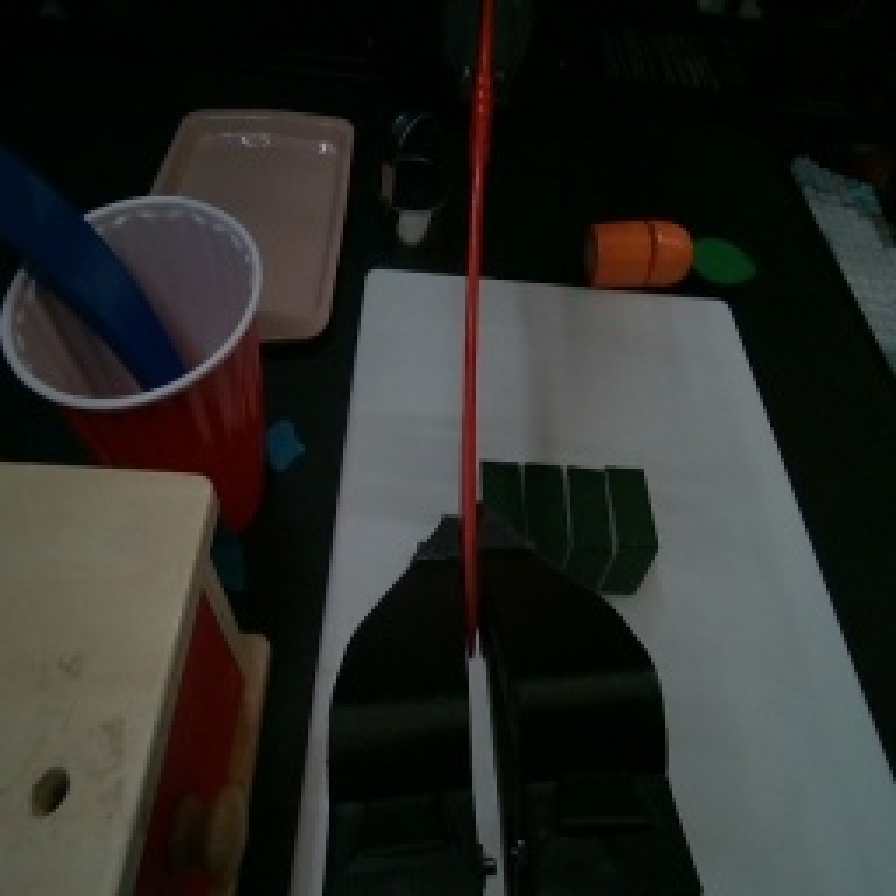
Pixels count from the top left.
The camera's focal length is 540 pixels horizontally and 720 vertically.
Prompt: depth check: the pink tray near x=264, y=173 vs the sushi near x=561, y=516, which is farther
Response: The pink tray.

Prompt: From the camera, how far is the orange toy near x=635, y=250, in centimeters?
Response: About 36.7 centimeters.

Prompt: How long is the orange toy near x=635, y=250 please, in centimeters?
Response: About 7.2 centimeters.

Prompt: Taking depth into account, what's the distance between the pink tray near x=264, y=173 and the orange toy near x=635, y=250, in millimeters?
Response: About 279 millimeters.

